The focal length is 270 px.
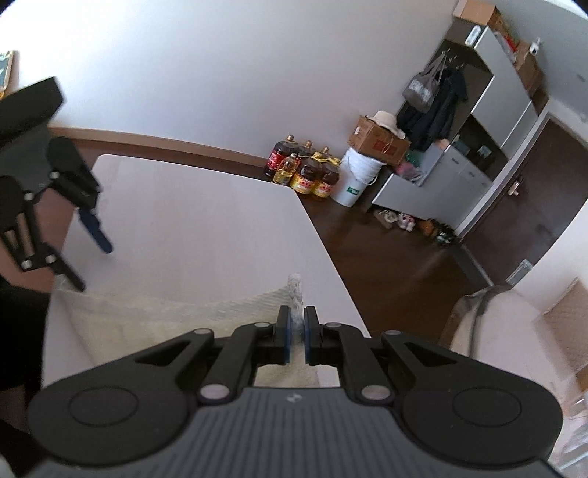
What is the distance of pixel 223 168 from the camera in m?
1.828

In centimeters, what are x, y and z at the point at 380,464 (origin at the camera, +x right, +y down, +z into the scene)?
(1.5, 3.8, 3.5)

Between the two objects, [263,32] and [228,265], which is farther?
[263,32]

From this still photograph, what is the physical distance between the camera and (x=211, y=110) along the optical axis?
1596mm

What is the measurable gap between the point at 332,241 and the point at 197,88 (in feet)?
4.437

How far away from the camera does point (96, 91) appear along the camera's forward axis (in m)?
1.186

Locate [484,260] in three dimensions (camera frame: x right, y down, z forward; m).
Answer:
(2.293, 0.145, 2.734)

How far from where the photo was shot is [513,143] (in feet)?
7.002

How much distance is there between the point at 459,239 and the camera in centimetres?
301.5

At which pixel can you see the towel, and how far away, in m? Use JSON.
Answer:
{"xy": [165, 320], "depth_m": 0.239}

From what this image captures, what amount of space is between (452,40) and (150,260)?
2484 mm

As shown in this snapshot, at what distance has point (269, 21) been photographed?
1.236 m

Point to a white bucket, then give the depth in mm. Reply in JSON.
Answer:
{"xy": [358, 177], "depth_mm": 2030}

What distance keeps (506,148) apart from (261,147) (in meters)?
2.593

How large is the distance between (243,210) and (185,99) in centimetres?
150.8

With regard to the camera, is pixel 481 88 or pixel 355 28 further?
pixel 481 88

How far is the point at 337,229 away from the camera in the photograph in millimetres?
1924

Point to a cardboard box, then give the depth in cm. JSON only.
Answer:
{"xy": [382, 142], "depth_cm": 184.1}

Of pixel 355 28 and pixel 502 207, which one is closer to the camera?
pixel 355 28

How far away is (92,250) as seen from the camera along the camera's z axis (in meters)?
0.258
